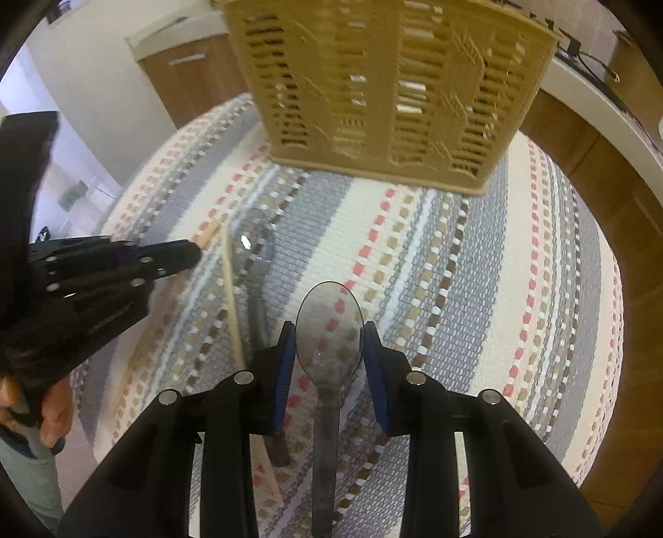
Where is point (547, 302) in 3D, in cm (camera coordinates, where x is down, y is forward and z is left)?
(2.5, 13.7, -16.2)

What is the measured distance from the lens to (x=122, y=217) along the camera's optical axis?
20.6cm

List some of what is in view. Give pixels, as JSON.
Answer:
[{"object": "clear spoon", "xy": [330, 327]}]

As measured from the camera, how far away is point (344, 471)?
11.5cm

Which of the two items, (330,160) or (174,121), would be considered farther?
(174,121)

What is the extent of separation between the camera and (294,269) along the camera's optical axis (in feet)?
0.541

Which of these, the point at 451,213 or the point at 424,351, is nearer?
the point at 424,351

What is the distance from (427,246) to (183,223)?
7.64 inches

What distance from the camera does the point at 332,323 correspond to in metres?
0.149

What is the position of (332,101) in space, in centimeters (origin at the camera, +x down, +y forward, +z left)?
(-10.2, 13.2, -0.2)

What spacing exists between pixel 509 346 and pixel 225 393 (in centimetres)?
16.4

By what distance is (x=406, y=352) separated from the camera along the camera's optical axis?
139mm

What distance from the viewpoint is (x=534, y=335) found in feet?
0.430

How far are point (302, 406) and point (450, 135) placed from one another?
18.8cm

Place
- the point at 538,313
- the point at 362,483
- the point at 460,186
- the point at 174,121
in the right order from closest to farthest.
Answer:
the point at 362,483
the point at 538,313
the point at 460,186
the point at 174,121

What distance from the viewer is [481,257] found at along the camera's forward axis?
0.156 meters

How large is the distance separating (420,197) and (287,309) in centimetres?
12.4

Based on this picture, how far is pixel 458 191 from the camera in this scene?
174 mm
